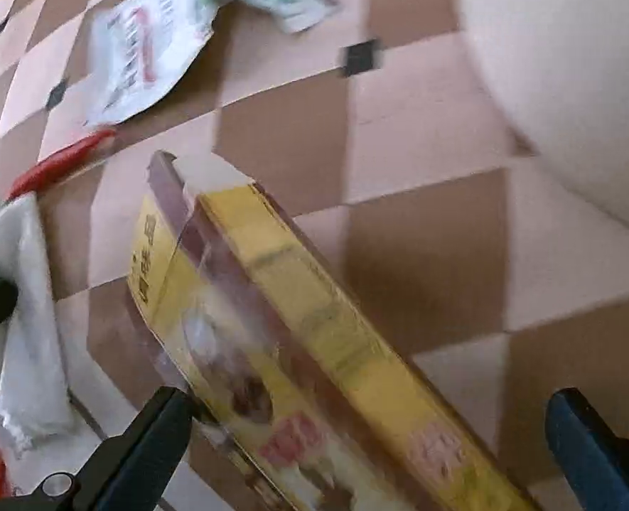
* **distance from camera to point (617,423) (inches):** 3.6
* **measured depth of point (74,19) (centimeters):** 21.4
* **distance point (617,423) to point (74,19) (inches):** 12.9
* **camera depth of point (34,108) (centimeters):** 20.9
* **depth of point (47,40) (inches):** 8.7
